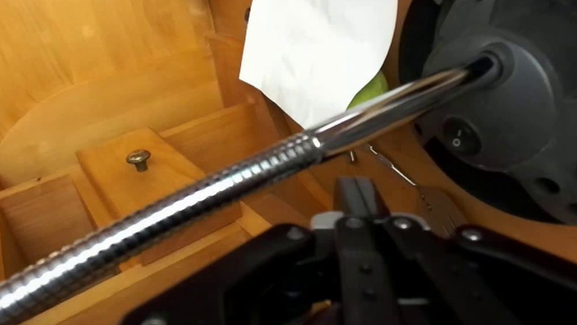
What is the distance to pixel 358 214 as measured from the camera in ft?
0.447

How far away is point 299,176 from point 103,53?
11.60 inches

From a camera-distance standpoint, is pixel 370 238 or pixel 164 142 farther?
pixel 164 142

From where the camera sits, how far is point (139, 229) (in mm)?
117

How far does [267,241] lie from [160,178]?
0.274 metres

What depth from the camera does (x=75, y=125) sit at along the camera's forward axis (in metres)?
0.533

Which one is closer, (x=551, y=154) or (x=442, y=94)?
(x=442, y=94)

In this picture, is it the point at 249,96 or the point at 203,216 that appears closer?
the point at 203,216

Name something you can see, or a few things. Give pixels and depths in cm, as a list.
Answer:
- stem (180,211): 12.1 cm
- small black rocker button (461,135): 21.5 cm

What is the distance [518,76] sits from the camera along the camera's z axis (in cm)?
18.4

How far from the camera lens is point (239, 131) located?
0.553 meters

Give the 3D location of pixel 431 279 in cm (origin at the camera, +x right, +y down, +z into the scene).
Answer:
(3.2, 2.6, 9.6)

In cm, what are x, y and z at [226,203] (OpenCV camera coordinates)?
(-1.9, 1.3, 12.9)

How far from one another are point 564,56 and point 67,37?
0.509 m

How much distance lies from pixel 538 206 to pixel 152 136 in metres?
0.358

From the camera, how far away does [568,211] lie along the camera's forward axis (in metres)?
0.207

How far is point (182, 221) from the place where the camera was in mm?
122

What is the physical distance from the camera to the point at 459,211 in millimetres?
349
